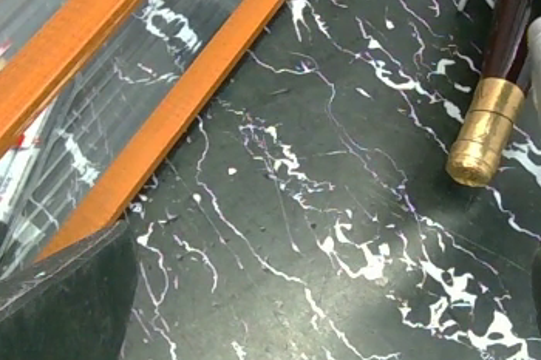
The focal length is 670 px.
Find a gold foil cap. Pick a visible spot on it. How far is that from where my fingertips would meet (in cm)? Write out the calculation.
Where the fingertips would meet: pixel (329, 246), depth ≈ 14.9 cm
Gold foil cap: pixel (486, 129), depth ≈ 39.1 cm
Ahead = object depth − fingertip depth = 39.1 − 14.9 = 24.2 cm
Right of the fingertips ≈ 8.8 cm
Down from the fingertips ≈ -4.0 cm
Distance = √(ahead² + right² + down²) = √(24.2² + 8.8² + (-4.0)²) = 26.1 cm
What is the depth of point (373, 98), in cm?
44.3
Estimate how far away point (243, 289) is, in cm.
38.0
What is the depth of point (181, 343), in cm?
36.4
